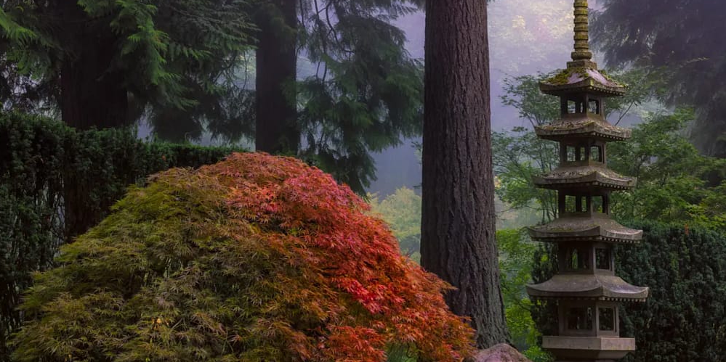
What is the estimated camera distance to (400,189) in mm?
34408

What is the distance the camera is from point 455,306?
878cm

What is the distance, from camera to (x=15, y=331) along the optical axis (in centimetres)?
645

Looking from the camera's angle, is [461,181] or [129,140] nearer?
[129,140]

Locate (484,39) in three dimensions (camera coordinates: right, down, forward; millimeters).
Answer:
(1365, -1593, 9455)

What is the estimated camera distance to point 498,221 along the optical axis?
33208mm

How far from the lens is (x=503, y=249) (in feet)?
48.1

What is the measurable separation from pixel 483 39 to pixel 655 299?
3476 mm

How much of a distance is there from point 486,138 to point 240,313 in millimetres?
4694

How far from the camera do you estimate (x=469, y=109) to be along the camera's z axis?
9205mm

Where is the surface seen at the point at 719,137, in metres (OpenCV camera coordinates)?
(7.43, -0.91, 17.37)

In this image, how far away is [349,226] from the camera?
5760mm

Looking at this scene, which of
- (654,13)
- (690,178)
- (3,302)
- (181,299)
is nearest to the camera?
(181,299)

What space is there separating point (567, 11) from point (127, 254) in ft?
146

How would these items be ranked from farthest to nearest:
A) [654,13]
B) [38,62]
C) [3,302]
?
[654,13] → [38,62] → [3,302]

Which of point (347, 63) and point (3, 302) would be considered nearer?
point (3, 302)

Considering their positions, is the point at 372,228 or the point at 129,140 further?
the point at 129,140

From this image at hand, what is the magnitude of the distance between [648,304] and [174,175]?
18.7 feet

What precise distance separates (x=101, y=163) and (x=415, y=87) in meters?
8.05

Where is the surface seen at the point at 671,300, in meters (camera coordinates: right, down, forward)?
(3.47, 1.35, 9.37)

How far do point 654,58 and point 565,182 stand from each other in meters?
12.2

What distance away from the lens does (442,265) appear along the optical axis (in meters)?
8.89

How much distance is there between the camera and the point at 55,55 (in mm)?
10090
